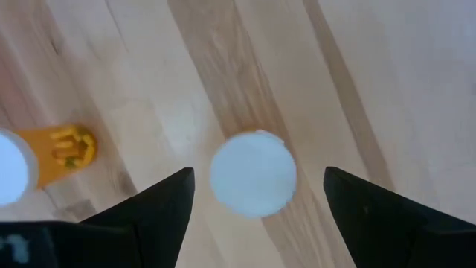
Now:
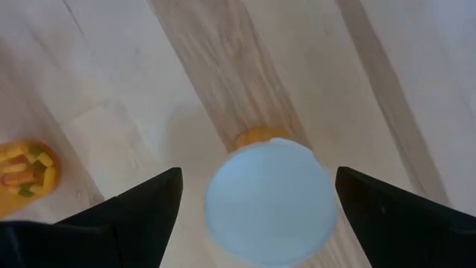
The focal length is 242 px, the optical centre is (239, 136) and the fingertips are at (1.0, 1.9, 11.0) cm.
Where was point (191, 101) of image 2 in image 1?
[202, 102]
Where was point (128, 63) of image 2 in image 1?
[157, 71]
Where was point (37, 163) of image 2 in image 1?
[82, 142]
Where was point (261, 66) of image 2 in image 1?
[257, 79]
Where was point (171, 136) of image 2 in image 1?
[185, 129]
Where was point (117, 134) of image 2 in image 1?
[144, 125]
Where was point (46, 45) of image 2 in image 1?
[97, 52]
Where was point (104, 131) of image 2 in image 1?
[135, 122]
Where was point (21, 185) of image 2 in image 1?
[67, 158]
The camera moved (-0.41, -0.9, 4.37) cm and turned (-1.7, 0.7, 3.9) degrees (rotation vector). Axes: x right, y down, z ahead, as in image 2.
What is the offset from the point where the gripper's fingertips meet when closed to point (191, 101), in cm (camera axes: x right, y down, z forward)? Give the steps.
In image 1: (202, 102)
Lens distortion: small
With the camera's turn undone = (202, 102) rotated by (1.7, -0.7, -3.9) degrees = (196, 97)
Shift in x = 196 − 191 = 5 px, too small to triangulate
Depth ≈ 14.1 cm
Right of the camera = (x − centre x) × depth ÷ focal length = (191 − 239) × 14.1 ÷ 242 = -2.8 cm
Down from the camera = (y − centre y) × depth ÷ focal length = (101 − 136) × 14.1 ÷ 242 = -2.0 cm
Offset = (right, down, depth) − fingertips = (-2.8, -2.0, 14.1) − (1.0, 1.9, 11.0) = (-3.8, -3.9, 3.1) cm
Is that point where the fingertips would close? no
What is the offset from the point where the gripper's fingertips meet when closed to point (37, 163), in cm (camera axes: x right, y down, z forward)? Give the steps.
In image 1: (82, 142)
Lens distortion: small
With the camera's turn undone = (82, 142) rotated by (1.7, -0.7, -3.9) degrees = (78, 146)
Shift in x = 78 − 37 = 41 px
Pixels from centre = 78 − 239 = -161 px
Depth = (focal length × move right − pixels from centre × move ahead) ÷ shift = (242 × (-0.41) − (-161) × 4.37) ÷ 41 = (-99.22 − (-703.57)) ÷ 41 = 604.35 ÷ 41 = 14.7 cm
Right of the camera ≈ -12.5 cm
Down from the camera ≈ 1.7 cm
Offset = (right, down, depth) − fingertips = (-12.5, 1.7, 14.7) − (1.0, 1.9, 11.0) = (-13.5, -0.2, 3.7) cm
Is that point where the fingertips would close? no
